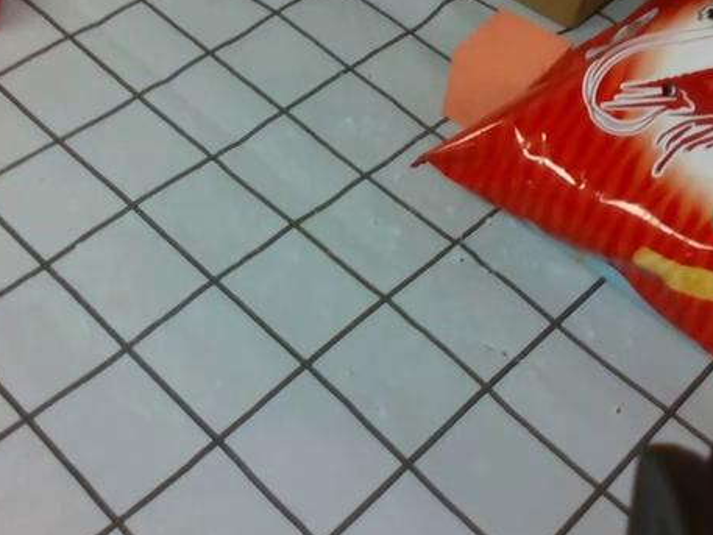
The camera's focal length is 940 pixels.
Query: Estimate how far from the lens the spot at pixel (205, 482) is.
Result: 29.9 cm
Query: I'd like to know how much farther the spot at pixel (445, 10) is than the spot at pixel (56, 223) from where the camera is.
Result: 8.8 cm
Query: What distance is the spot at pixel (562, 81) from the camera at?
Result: 33.7 cm
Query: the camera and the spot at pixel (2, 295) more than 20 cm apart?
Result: Yes
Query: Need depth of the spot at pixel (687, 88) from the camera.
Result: 32.7 cm
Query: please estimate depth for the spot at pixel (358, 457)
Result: 31.0 cm
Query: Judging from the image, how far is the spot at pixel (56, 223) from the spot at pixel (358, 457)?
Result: 14.3 cm
